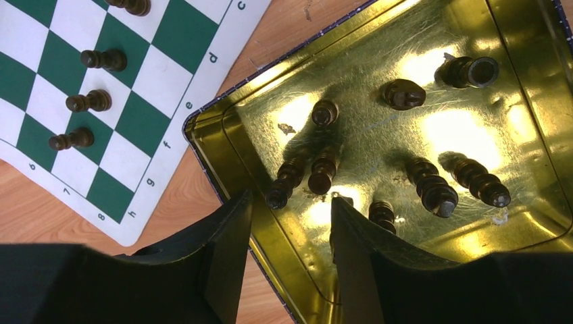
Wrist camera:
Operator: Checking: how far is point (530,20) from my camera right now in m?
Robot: 0.15 metres.
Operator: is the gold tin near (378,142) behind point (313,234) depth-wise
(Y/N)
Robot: N
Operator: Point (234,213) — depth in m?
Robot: Point (234,213) sits about 0.11 metres away.
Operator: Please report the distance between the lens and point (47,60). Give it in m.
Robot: I'd say 0.22 metres.
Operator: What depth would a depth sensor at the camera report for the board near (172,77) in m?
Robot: Somewhere near 0.20 metres.
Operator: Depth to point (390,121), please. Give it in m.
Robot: Roughly 0.18 metres.
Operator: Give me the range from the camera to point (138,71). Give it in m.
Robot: I'd estimate 0.21 metres.
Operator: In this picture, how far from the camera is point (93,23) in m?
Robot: It's roughly 0.20 metres from the lens.
